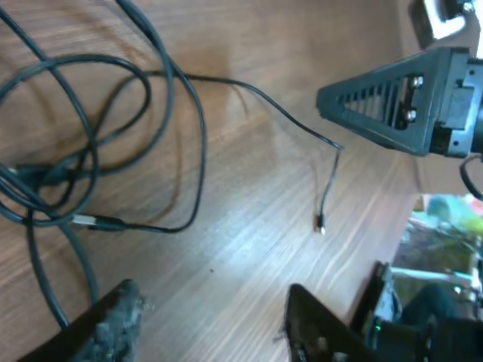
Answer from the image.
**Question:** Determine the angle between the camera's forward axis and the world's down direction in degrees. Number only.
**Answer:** 52

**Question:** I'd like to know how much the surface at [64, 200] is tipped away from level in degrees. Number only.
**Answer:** 1

